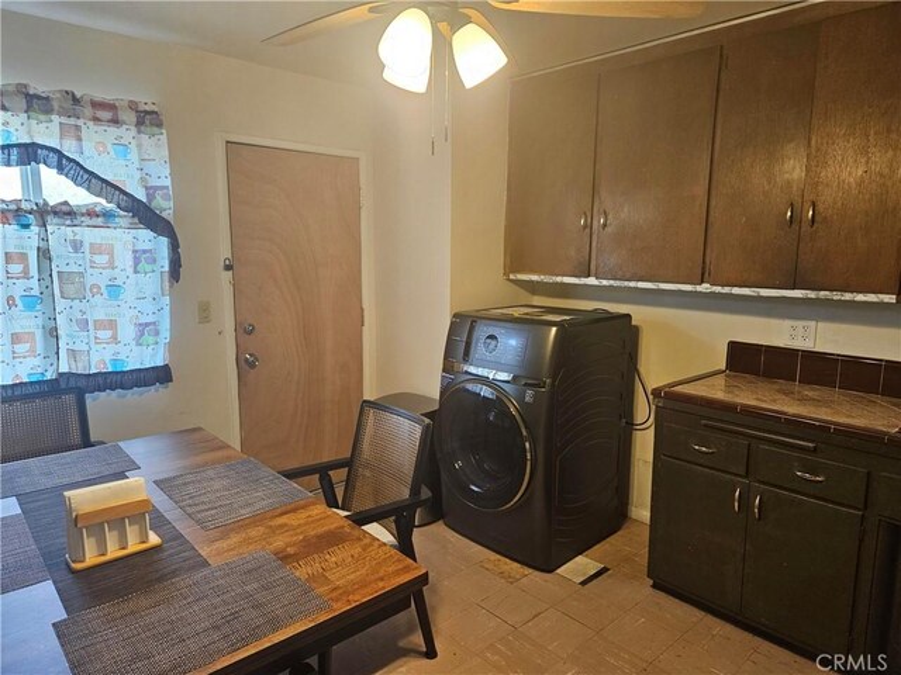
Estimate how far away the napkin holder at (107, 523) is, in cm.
127.4
